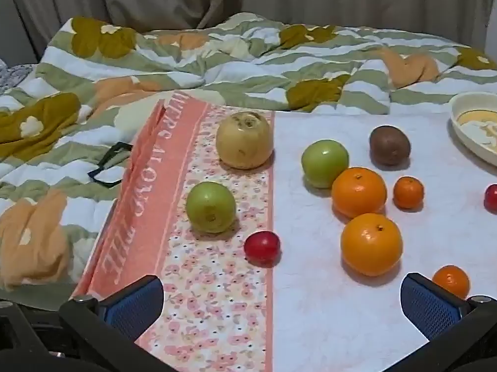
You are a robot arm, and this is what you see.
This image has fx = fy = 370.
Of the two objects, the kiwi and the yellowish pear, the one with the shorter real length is the kiwi.
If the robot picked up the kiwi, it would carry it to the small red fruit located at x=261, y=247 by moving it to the left in the frame.
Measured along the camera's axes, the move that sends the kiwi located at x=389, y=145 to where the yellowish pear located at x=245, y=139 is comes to 6.8 inches left, 0.2 inches up and 0.4 inches back.
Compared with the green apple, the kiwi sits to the right in the photo.
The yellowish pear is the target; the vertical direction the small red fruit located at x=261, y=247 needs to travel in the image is up.
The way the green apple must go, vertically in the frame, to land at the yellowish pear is up.
